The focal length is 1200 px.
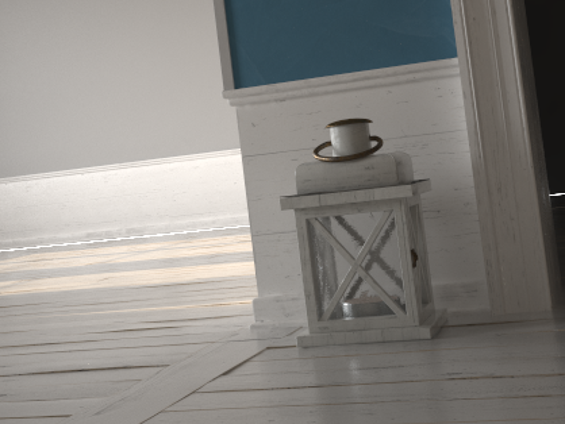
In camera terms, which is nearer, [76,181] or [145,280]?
[145,280]

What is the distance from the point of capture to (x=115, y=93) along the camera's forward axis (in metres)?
9.52

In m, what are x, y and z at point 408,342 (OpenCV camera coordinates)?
(0.26, 0.27, 2.53)

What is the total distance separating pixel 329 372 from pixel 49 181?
775 centimetres

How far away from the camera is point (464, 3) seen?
9.05 feet

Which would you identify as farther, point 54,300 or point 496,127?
point 54,300

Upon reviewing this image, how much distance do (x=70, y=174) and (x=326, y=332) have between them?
7.31 metres

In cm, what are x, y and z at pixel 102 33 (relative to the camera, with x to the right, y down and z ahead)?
(-146, -145, 952)

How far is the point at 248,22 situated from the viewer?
2953 millimetres

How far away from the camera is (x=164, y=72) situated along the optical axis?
370 inches

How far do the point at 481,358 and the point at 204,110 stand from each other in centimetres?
722

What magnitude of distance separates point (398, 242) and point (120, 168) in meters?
7.15

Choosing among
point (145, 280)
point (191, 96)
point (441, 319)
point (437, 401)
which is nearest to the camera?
point (437, 401)

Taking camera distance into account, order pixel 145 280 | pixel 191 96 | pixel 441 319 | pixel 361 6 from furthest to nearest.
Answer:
1. pixel 191 96
2. pixel 145 280
3. pixel 361 6
4. pixel 441 319

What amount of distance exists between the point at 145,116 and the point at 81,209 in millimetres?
941

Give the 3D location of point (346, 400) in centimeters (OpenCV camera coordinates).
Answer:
(10, 30, 198)

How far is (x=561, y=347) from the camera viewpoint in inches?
89.3

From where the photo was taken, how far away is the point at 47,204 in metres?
9.73

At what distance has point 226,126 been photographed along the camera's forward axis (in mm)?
9286

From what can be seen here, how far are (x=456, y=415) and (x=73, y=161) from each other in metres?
8.13

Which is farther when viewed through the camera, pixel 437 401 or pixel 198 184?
pixel 198 184

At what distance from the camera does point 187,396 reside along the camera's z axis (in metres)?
2.16

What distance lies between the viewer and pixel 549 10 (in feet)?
28.2
